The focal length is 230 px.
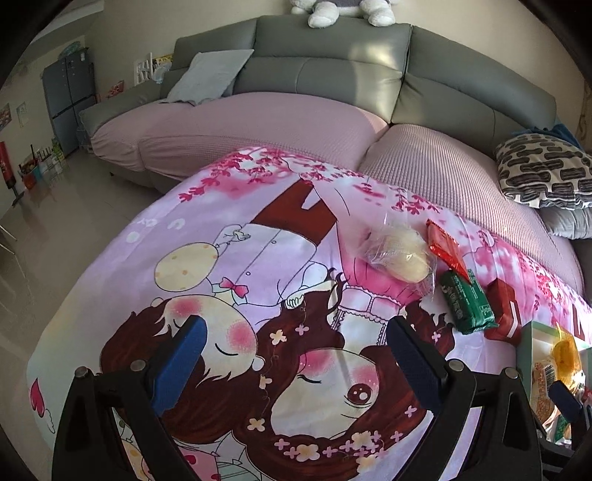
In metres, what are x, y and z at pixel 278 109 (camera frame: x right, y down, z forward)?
(-0.054, -0.460, 0.613)

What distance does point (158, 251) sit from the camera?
0.713 feet

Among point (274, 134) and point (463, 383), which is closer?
point (463, 383)

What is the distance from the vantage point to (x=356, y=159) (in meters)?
0.46

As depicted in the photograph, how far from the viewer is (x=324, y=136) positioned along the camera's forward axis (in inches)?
19.39

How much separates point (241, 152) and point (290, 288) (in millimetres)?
275

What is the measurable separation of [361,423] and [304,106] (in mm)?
803

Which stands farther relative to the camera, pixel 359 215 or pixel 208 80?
pixel 208 80

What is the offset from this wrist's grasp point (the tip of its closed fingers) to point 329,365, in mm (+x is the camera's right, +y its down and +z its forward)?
(28, 55, 37)

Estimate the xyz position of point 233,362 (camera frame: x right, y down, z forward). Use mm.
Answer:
(-50, 87, 163)

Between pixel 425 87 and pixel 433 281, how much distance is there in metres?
0.87

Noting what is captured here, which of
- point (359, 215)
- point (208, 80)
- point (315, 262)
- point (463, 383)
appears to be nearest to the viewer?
point (463, 383)

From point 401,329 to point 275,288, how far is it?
0.415ft

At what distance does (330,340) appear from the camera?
181 millimetres

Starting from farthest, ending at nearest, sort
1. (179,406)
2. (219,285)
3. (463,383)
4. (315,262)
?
(315,262), (219,285), (179,406), (463,383)

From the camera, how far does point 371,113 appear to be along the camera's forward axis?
0.72 metres

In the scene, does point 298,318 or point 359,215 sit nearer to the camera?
point 298,318

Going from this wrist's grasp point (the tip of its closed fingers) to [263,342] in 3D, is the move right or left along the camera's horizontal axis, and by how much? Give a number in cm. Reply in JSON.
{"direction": "left", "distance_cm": 2.6}

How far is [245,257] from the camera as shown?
0.712 ft

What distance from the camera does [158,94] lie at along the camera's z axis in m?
1.12

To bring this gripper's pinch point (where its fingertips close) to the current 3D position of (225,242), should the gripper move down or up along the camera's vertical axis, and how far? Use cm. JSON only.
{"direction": "up", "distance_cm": 4.7}

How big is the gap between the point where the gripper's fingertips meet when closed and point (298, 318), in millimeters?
65

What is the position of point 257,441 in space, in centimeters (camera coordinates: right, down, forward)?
(-2.8, 13.8, 12.4)

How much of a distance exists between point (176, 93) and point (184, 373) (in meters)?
1.26

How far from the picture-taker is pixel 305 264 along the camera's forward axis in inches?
8.63

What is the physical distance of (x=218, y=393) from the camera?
146mm

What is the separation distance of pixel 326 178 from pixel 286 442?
0.33 m
